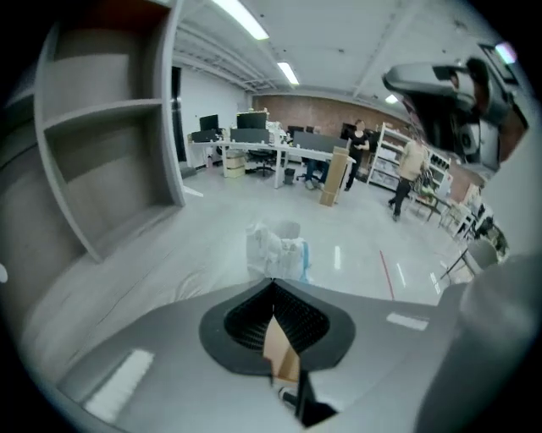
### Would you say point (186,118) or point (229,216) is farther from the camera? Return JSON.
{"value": "point (186,118)"}

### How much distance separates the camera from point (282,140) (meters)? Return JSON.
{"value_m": 1.96}

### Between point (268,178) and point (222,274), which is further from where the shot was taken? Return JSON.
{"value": "point (268,178)"}

